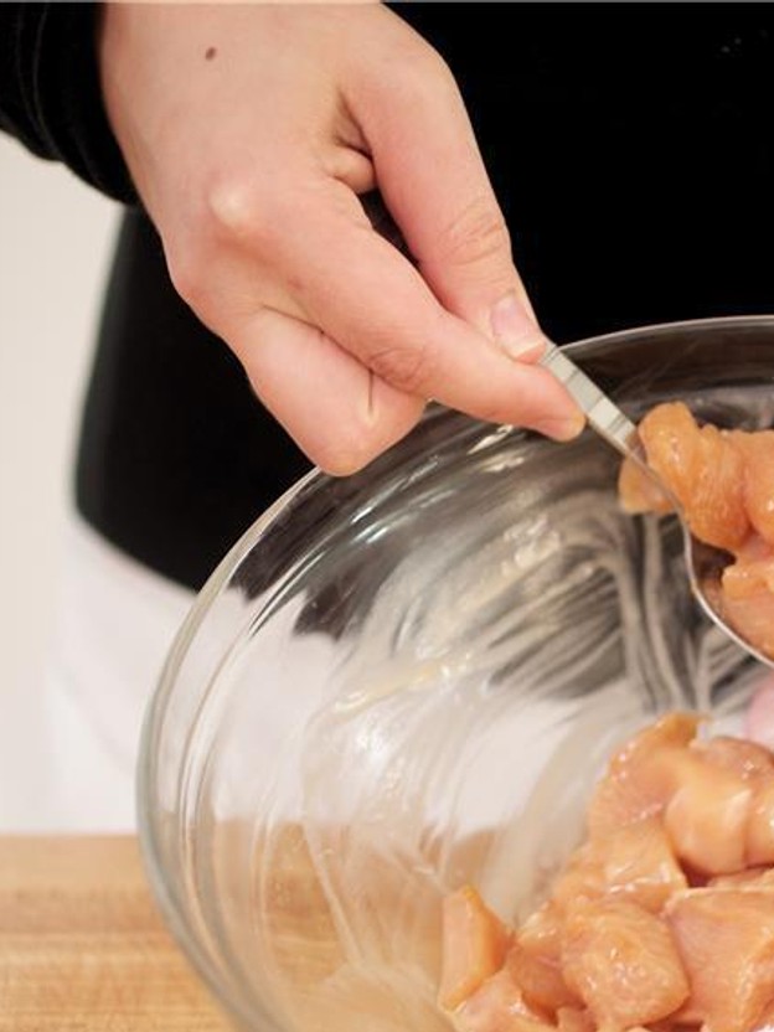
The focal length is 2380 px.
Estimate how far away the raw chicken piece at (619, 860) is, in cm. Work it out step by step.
Edge pixels: (551, 887), (689, 887)
Physical size: about 3.3 cm
Size in the image = 689 - 551 = 138 px
Distance from the camera = focal length * physical size / size in the image = 2380 * 3.3 / 138 = 56.9 cm
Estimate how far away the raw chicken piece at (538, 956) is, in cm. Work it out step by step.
Edge pixels: (531, 913), (554, 1018)
Physical size: about 2.5 cm
Size in the image = sqrt((554 - 531)^2 + (1018 - 913)^2) = 107 px
Distance from the camera = focal length * physical size / size in the image = 2380 * 2.5 / 107 = 55.6 cm
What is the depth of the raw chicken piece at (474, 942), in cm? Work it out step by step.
Edge pixels: (463, 887), (456, 1009)
Physical size: about 2.9 cm
Size in the image = sqrt((463 - 456)^2 + (1009 - 887)^2) = 122 px
Distance from the camera = focal length * physical size / size in the image = 2380 * 2.9 / 122 = 56.6 cm
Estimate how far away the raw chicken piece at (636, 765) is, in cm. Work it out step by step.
Edge pixels: (669, 714), (613, 830)
Physical size: about 3.3 cm
Size in the image = sqrt((669 - 613)^2 + (830 - 714)^2) = 129 px
Distance from the camera = focal length * physical size / size in the image = 2380 * 3.3 / 129 = 60.9 cm
